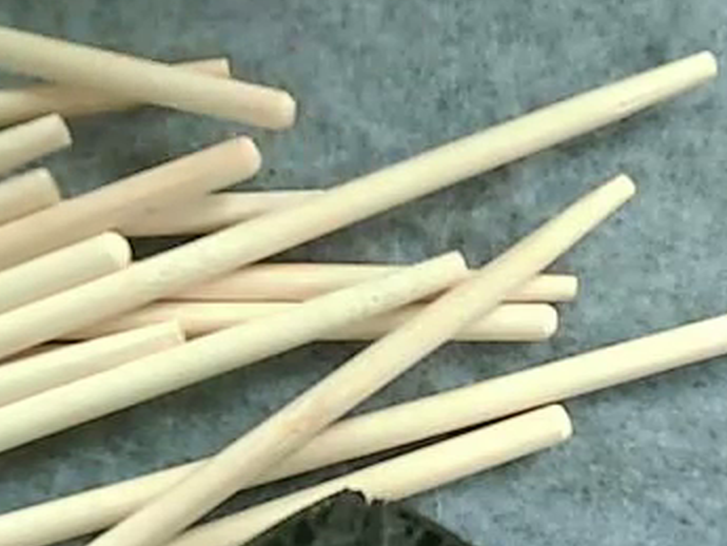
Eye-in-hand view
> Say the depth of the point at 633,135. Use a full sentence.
The image puts the point at 633,135 at a depth of 0.151 meters.
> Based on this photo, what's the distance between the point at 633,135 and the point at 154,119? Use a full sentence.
The direct distance between the point at 633,135 and the point at 154,119 works out to 0.075 meters.
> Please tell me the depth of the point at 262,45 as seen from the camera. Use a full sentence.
The camera is separated from the point at 262,45 by 0.152 meters.
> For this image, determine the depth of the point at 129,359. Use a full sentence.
The distance from the camera to the point at 129,359 is 0.134 meters.
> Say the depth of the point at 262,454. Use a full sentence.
The point at 262,454 appears at a camera distance of 0.129 meters.
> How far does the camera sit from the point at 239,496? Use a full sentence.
The camera sees the point at 239,496 at a depth of 0.136 meters.
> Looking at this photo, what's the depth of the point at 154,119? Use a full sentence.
Seen from the camera, the point at 154,119 lies at a depth of 0.149 meters.
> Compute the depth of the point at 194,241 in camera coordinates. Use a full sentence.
Seen from the camera, the point at 194,241 lies at a depth of 0.138 meters.
